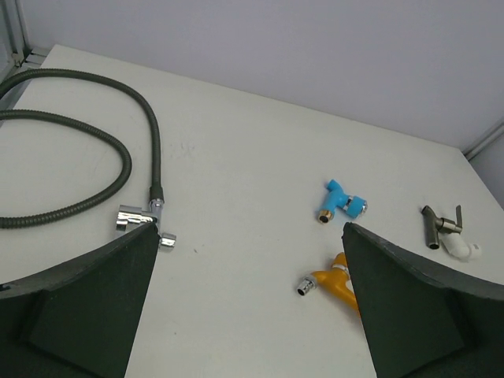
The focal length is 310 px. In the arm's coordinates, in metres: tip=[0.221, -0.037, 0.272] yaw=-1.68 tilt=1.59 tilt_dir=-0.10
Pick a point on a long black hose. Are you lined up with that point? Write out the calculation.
Long black hose: pixel (18, 222)
Where the gripper would land if it went straight down: (173, 356)
Error right in the picture ≈ -0.207 m
Error up in the picture ≈ 0.125 m
Picture right, in the arm's axes = (cos(yaw), sin(yaw)) = (cos(-1.68), sin(-1.68)) = (-0.109, -0.994)
Picture up, in the arm's axes = (-sin(yaw), cos(yaw)) = (0.994, -0.109)
Move = error right · picture right + error up · picture up = -0.207 · (-0.109, -0.994) + 0.125 · (0.994, -0.109) = (0.147, 0.192) m
Target = tip + move = (0.221, -0.037) + (0.147, 0.192) = (0.368, 0.155) m
Distance to move = √(0.147² + 0.192²) = 0.242 m
Lined up (within 0.02 m)? 0.242 ≥ 0.02, so no
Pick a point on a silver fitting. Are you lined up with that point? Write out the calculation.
Silver fitting: pixel (309, 283)
Where the gripper would land if it went straight down: (173, 356)
Error right in the picture ≈ 0.172 m
Error up in the picture ≈ 0.103 m
Picture right, in the arm's axes = (cos(yaw), sin(yaw)) = (cos(-1.68), sin(-1.68)) = (-0.109, -0.994)
Picture up, in the arm's axes = (-sin(yaw), cos(yaw)) = (0.994, -0.109)
Move = error right · picture right + error up · picture up = 0.172 · (-0.109, -0.994) + 0.103 · (0.994, -0.109) = (0.084, -0.182) m
Target = tip + move = (0.221, -0.037) + (0.084, -0.182) = (0.305, -0.219) m
Distance to move = √(0.084² + (-0.182)²) = 0.200 m
Lined up (within 0.02 m)? 0.200 ≥ 0.02, so no
